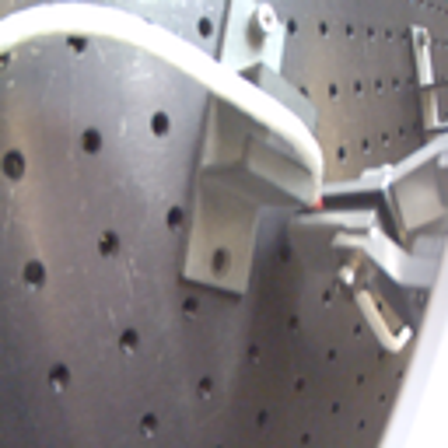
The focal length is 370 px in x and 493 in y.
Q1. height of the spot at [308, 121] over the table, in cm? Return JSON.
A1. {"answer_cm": 2.7}

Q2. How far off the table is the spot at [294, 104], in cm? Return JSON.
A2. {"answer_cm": 2.7}

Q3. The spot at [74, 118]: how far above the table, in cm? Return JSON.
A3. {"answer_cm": 0.0}

